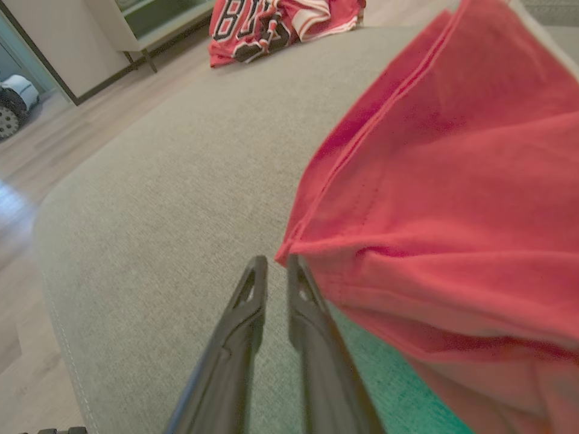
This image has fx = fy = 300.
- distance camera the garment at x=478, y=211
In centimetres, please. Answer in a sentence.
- The garment at x=478, y=211 is at a depth of 9.9 centimetres.
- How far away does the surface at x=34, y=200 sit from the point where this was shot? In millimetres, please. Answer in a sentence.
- From the viewpoint of this photo, the surface at x=34, y=200 is 1167 millimetres away.
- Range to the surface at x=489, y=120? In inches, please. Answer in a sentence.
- From the viewpoint of this photo, the surface at x=489, y=120 is 4.4 inches away.
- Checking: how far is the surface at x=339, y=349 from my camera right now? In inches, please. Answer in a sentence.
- Seen from the camera, the surface at x=339, y=349 lies at a depth of 2.5 inches.
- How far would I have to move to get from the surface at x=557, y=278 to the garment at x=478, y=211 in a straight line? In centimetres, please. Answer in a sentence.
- As the crow flies, the surface at x=557, y=278 to the garment at x=478, y=211 is 2.8 centimetres.
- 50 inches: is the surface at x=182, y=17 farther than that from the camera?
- yes
